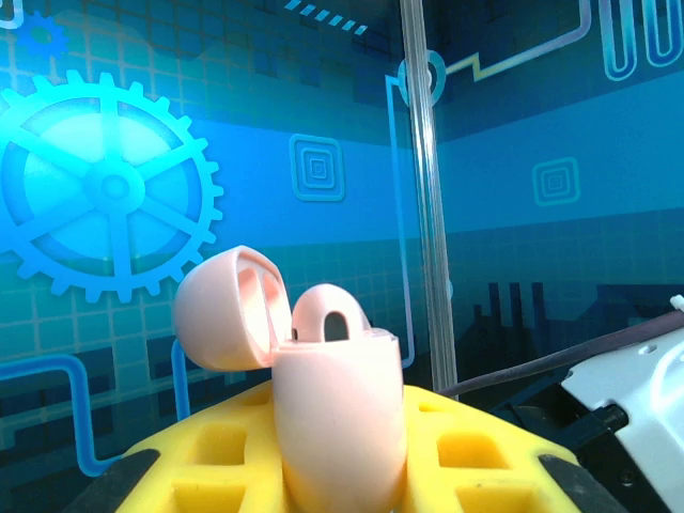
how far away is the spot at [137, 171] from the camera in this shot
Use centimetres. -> 54.1 cm.
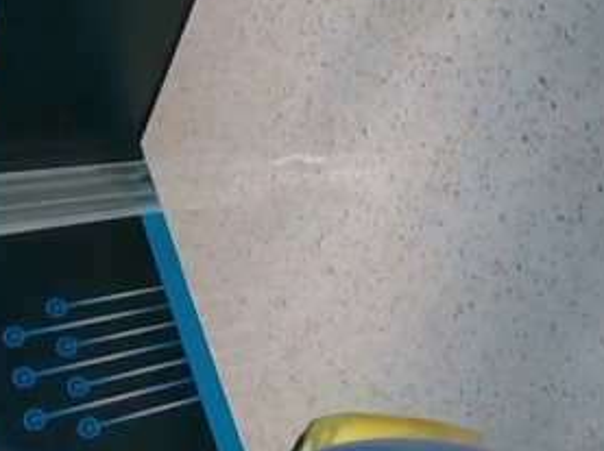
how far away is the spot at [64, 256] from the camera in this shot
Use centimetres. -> 79.1 cm.
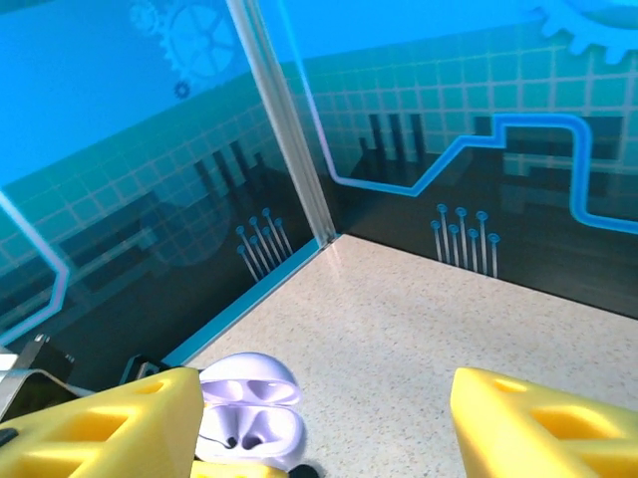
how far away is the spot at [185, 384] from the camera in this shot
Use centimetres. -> 8.4 cm.
